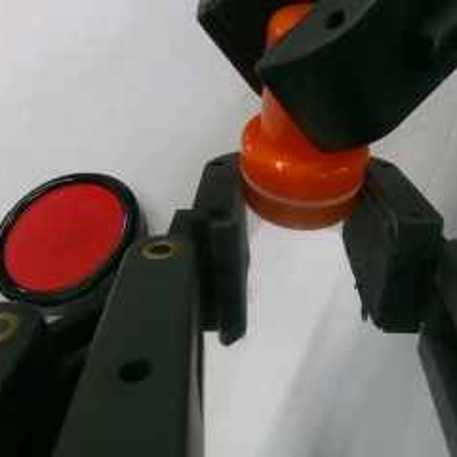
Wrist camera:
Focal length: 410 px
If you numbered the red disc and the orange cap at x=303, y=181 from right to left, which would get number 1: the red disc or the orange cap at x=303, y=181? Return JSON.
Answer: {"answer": "the orange cap"}
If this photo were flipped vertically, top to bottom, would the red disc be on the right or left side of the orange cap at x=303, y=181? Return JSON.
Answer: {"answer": "left"}
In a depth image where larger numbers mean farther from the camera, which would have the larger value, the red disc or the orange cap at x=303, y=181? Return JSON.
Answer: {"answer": "the red disc"}
